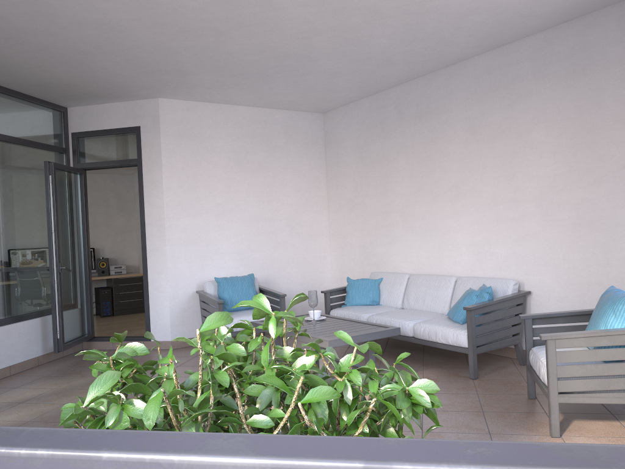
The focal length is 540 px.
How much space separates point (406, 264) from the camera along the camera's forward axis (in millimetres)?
6206

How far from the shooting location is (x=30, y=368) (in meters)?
5.62

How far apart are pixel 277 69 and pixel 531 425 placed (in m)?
3.86

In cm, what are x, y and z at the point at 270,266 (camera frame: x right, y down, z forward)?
(-55, 41, 696)

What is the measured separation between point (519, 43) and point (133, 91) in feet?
13.0

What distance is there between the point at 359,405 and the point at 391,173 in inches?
224

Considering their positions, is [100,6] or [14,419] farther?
[14,419]

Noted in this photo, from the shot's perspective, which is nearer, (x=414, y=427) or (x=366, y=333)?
(x=414, y=427)

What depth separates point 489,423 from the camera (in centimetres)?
344

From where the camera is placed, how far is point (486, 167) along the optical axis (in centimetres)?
522

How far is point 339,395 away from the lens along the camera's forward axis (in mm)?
826

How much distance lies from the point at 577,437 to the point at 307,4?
3318mm

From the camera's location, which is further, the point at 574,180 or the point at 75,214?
the point at 75,214

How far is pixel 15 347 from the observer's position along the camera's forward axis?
214 inches

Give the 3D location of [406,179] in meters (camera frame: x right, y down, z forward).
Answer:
(1.07, -0.62, 6.15)

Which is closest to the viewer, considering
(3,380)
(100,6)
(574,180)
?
(100,6)

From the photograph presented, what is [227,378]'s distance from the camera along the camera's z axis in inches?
31.4

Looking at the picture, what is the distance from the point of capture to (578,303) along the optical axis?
4.49 meters

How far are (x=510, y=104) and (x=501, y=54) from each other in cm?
49

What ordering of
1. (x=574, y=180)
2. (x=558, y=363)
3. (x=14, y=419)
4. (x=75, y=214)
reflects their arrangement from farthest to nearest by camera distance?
(x=75, y=214) → (x=574, y=180) → (x=14, y=419) → (x=558, y=363)

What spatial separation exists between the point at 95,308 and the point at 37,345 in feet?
15.7

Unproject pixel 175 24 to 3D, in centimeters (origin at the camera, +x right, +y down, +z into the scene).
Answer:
(-104, -160, 411)

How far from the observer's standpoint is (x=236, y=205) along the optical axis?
265 inches
